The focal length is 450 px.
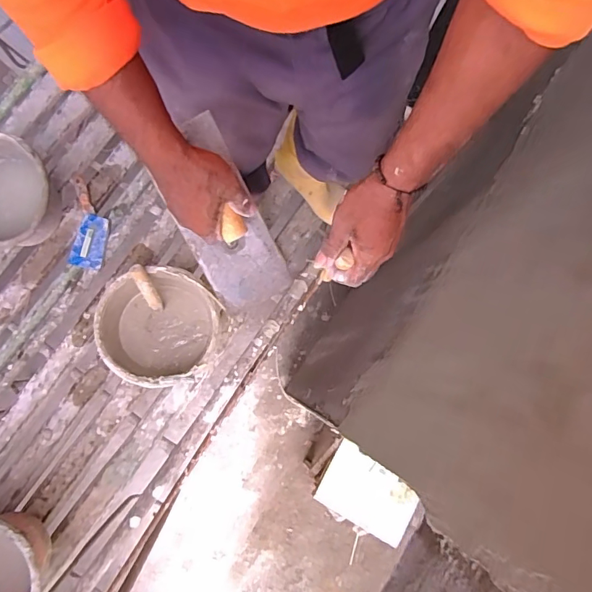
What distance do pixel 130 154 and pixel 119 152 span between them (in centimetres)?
3.0

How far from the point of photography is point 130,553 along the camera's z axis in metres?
1.383

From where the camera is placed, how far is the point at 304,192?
3.904ft

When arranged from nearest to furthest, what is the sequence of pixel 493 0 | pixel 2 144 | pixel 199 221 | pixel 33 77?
1. pixel 493 0
2. pixel 199 221
3. pixel 2 144
4. pixel 33 77

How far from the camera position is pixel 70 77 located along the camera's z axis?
34.8 centimetres

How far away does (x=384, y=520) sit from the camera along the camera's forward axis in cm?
243.0

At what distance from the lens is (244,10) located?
0.368 meters

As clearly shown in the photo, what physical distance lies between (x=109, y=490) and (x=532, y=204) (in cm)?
117.5

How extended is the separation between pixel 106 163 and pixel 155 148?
37.40 inches

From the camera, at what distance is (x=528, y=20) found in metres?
0.315

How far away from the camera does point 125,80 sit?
1.195 ft

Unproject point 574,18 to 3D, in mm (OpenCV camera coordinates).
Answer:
(180, -183, 311)

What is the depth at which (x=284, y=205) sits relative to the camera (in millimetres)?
1262

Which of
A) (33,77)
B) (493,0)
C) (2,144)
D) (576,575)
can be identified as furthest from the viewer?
(33,77)

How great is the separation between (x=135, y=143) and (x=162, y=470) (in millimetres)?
959

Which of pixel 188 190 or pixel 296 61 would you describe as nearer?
pixel 188 190

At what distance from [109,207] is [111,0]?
0.943m

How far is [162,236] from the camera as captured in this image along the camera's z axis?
120.8cm

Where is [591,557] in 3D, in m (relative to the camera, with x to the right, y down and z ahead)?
(0.213, 0.189, 0.362)

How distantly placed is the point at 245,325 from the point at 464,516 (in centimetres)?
78.5

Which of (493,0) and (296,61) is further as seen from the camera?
(296,61)

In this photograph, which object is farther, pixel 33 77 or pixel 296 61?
pixel 33 77

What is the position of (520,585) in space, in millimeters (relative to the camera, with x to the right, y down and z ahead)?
(179, 233, 396)
